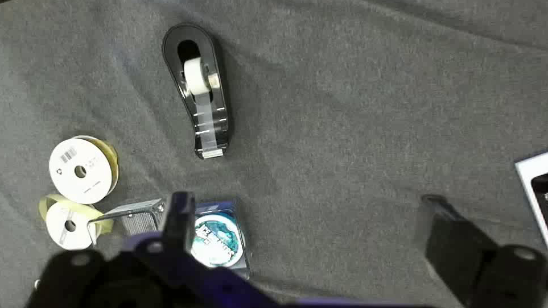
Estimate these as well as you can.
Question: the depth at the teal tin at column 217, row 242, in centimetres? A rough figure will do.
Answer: 56 cm

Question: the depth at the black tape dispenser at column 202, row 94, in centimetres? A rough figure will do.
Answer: 51 cm

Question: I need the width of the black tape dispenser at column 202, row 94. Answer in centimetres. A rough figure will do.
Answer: 6 cm

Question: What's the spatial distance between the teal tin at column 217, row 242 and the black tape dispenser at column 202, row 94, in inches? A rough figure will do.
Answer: 8 in

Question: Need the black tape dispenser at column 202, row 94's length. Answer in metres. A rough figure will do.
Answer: 0.17 m

